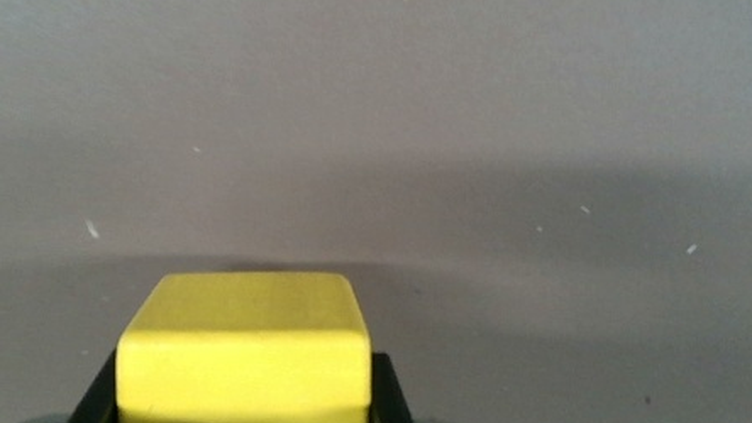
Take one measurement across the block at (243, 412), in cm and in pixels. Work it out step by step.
True size ≈ 4.9 cm
Edges: (119, 412), (366, 412)
Size in the image = 366 − 119 = 247 px
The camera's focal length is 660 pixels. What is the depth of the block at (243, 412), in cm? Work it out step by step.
Depth = focal length × true size ÷ size in the image = 660 × 4.9 ÷ 247 = 13.1 cm
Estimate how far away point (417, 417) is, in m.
0.217
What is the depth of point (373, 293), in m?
0.211
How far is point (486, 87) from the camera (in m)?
0.200
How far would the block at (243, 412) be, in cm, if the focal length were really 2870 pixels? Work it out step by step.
Depth = focal length × true size ÷ size in the image = 2870 × 4.9 ÷ 247 = 56.9 cm
